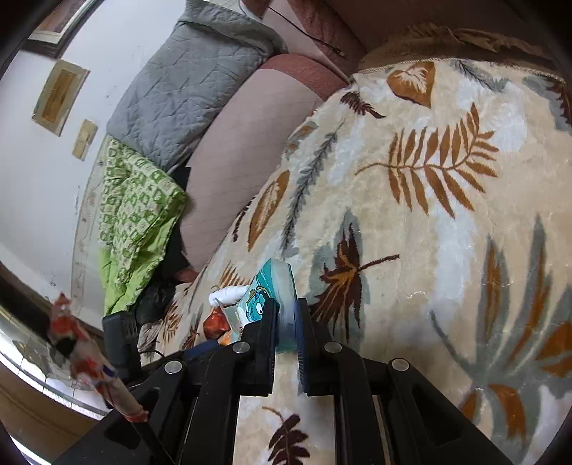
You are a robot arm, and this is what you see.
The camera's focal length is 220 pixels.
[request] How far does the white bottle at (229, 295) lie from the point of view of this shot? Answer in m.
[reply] It's roughly 0.327 meters from the lens.
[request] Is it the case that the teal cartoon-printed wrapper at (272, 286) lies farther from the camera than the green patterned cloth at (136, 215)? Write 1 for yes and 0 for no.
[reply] 0
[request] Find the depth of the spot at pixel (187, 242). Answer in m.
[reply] That's 0.592 meters.
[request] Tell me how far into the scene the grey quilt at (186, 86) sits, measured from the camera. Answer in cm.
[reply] I'd say 47.9 centimeters.
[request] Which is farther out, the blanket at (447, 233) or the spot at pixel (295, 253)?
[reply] That's the spot at pixel (295, 253).
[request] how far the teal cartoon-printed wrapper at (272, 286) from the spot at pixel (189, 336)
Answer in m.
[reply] Around 0.413 meters, point to point.
